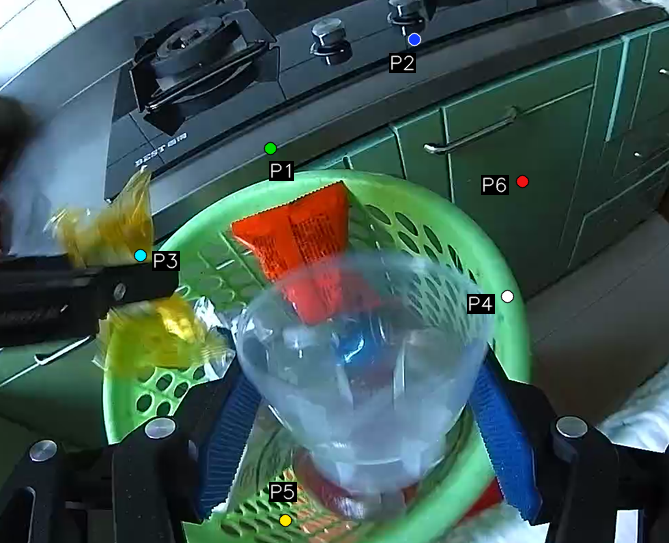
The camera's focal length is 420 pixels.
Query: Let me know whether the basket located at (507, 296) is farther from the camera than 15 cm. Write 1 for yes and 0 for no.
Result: 1
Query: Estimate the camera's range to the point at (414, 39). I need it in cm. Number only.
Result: 43.3
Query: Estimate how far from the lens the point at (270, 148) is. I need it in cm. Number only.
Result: 38.8
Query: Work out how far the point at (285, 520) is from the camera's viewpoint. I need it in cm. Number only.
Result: 22.6
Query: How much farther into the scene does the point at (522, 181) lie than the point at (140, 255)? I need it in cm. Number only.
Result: 39.3
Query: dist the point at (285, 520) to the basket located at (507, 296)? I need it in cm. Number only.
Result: 18.7
